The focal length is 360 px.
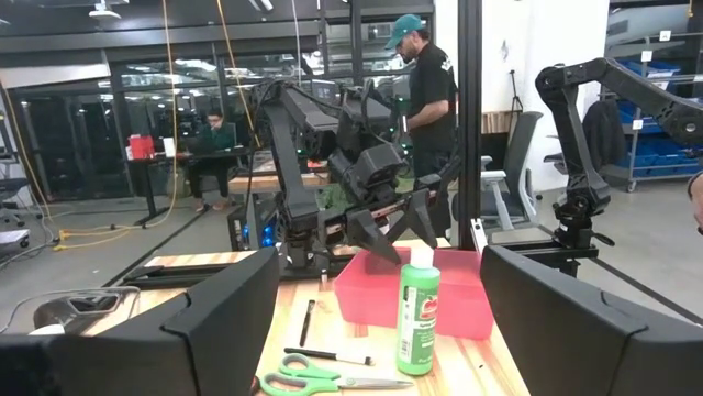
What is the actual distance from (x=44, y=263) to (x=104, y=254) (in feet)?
1.712

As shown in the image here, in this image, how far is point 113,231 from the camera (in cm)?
416.7

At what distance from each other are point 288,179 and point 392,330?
0.350 meters

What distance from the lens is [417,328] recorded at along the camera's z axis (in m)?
0.444

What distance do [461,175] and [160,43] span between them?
187.16 inches

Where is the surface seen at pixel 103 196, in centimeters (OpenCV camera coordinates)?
(-336.7, -7.3, 474.7)

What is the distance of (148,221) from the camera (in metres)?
4.439

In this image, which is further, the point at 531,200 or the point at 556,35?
the point at 556,35

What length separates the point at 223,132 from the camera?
4456mm

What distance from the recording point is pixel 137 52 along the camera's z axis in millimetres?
4339

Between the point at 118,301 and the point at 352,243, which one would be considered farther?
the point at 118,301

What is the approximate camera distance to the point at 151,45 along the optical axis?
432.1cm

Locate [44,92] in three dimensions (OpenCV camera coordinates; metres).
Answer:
(-3.851, -1.353, 4.381)

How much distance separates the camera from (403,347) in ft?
1.489

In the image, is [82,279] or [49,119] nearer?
[82,279]

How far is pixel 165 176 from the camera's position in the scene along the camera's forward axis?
4.656 metres

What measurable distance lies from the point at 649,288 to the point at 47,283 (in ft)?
14.839
